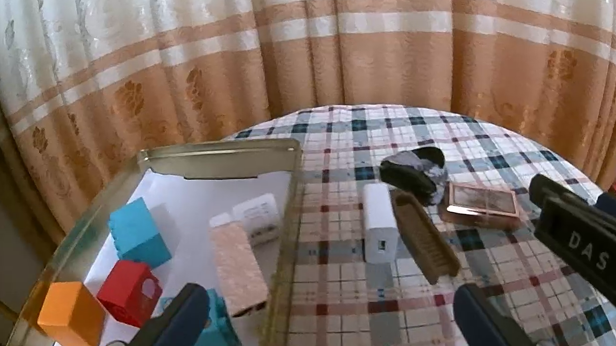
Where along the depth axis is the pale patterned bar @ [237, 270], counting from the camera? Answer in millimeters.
163 mm
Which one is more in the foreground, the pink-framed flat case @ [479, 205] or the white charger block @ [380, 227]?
the white charger block
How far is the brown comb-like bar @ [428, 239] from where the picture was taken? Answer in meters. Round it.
0.22 m
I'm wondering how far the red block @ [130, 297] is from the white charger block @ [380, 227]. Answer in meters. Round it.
0.18 m
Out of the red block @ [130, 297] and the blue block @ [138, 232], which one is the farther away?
the blue block
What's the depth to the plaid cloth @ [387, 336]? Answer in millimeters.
176 mm
